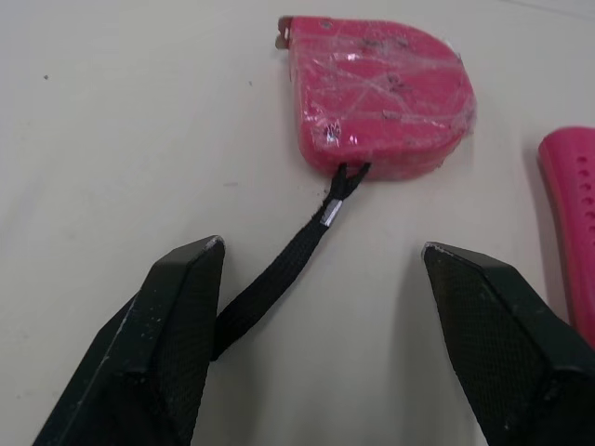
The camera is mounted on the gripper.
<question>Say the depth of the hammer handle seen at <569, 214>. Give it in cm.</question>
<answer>10.2 cm</answer>
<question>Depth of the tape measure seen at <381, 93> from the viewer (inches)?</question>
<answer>4.2 in</answer>
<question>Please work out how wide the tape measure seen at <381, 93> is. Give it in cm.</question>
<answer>5.6 cm</answer>
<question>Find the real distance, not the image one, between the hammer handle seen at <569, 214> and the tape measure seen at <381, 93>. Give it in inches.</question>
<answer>2.5 in</answer>
